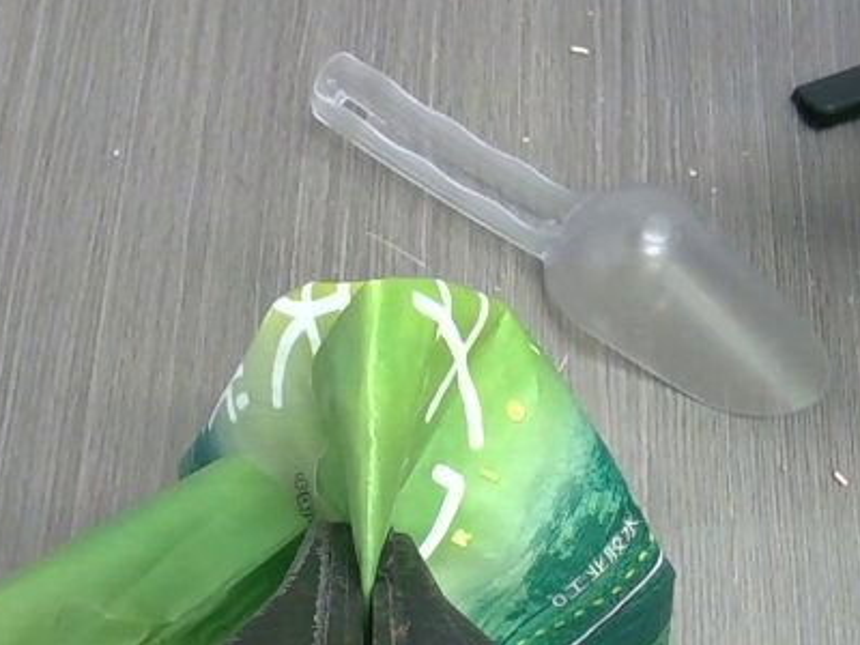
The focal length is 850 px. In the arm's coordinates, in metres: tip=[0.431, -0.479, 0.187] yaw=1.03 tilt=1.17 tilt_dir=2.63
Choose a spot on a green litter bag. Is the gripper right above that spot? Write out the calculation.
Green litter bag: at (388, 407)
Where the gripper would land: (363, 548)
Gap right in the image ~ 0.006 m
Gap up in the image ~ 0.017 m
Image right, in the arm's axes = (cos(yaw), sin(yaw)) = (cos(1.03), sin(1.03)) = (0.515, 0.857)
Image up, in the arm's axes = (-sin(yaw), cos(yaw)) = (-0.857, 0.515)
Move = gap right * image right + gap up * image up = 0.006 * (0.515, 0.857) + 0.017 * (-0.857, 0.515) = (-0.011, 0.014) m
Target = tip + move = (0.431, -0.479) + (-0.011, 0.014) = (0.420, -0.465) m
Distance to move = sqrt((-0.011)**2 + 0.014**2) = 0.018 m
Lined up (within 0.02 m)? 0.018 < 0.02, so yes
